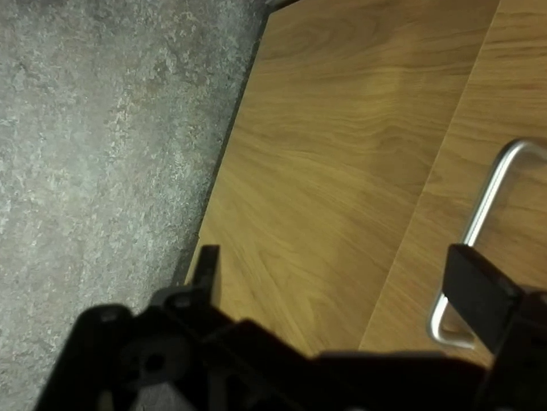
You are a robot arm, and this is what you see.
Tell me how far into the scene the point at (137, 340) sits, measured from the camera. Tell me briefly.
Approximately 0.108 m.
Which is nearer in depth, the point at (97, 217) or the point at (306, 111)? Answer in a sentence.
The point at (306, 111) is closer.
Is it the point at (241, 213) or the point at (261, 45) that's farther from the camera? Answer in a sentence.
It would be the point at (261, 45).
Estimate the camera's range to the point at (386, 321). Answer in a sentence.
That's 0.295 m.
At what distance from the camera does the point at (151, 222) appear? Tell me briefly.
Roughly 0.898 m.
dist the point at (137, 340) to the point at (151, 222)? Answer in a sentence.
I get 0.824 m.
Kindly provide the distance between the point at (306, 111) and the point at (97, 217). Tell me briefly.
Somewhere around 0.531 m.
